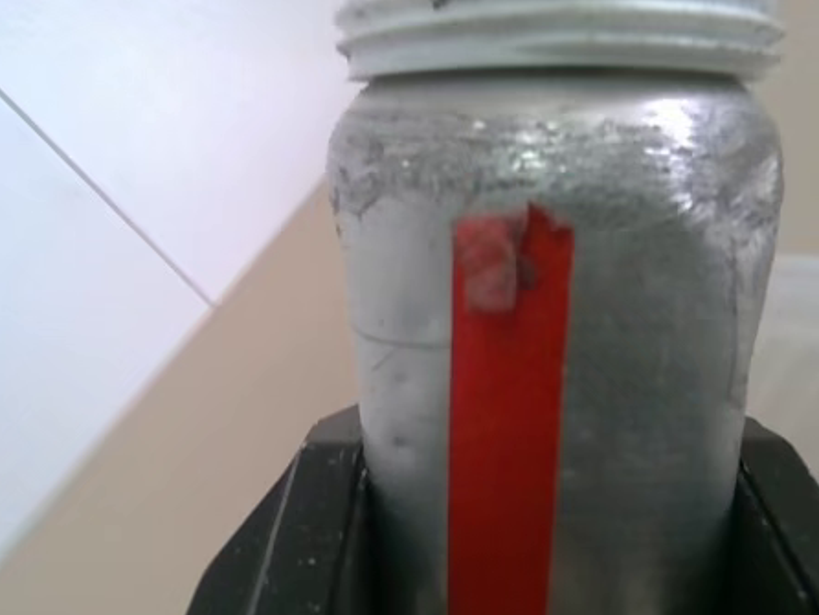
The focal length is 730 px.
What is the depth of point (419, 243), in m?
0.062
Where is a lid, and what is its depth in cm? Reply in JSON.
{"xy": [537, 11], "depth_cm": 5.7}
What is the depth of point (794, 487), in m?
0.071
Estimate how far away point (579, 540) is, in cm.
6.5
